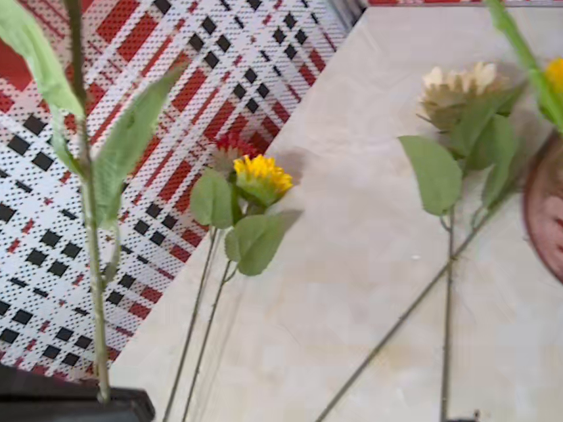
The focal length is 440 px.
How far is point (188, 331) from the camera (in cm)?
60.3
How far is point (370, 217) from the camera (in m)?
0.510
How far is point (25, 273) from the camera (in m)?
0.618
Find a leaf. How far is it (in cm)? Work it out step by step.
Location: (436, 171)
Edges: (423, 137), (449, 209)
Apparent size = sqrt((449 - 423)^2 + (209 - 137)^2) = 77 px
True size ≈ 7.3 cm
Distance = focal length * true size / apparent size = 440 * 7.3 / 77 = 41.7 cm
